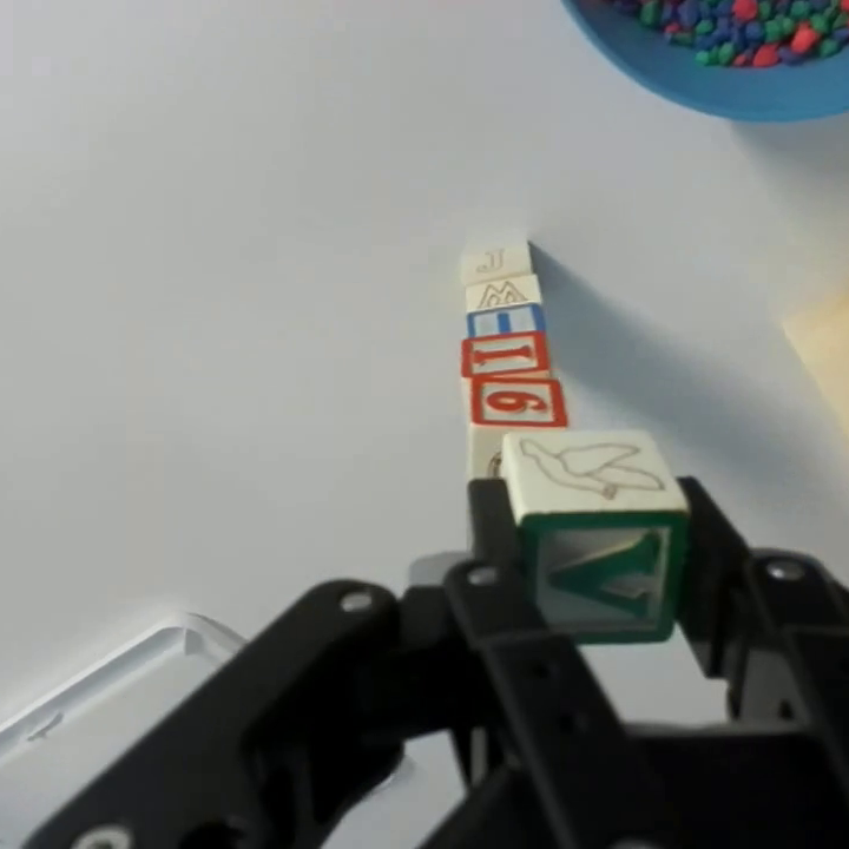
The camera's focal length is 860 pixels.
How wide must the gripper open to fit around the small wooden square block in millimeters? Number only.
28
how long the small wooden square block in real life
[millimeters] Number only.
40
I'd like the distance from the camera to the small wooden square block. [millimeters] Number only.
150
